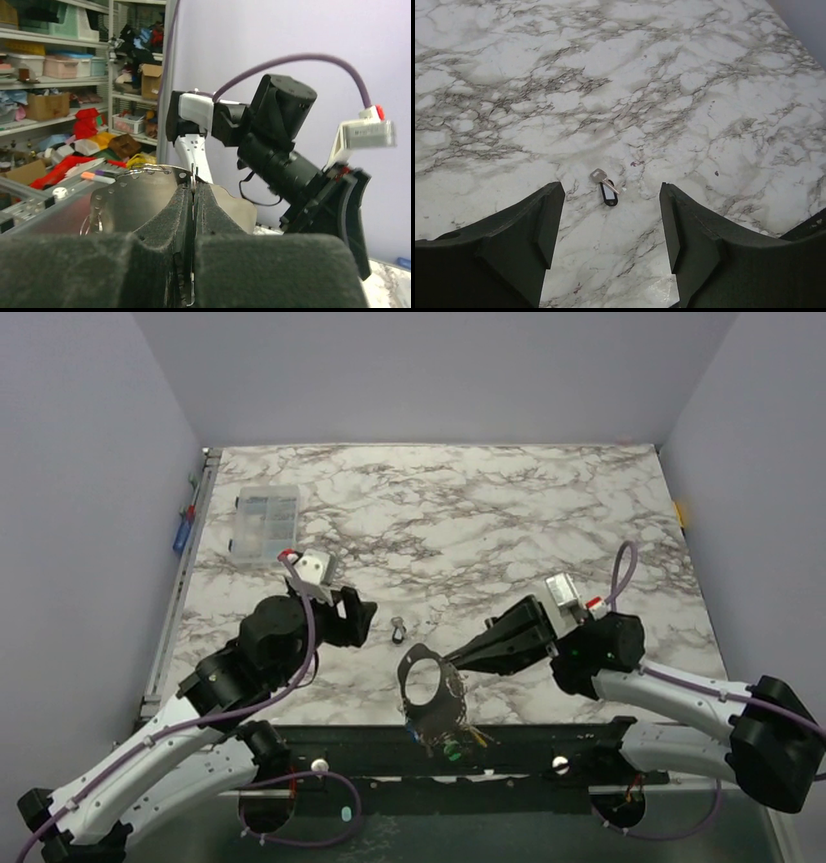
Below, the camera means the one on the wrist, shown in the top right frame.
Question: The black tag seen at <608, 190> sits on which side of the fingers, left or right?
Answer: left

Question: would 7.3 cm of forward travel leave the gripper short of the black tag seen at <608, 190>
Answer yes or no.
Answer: yes

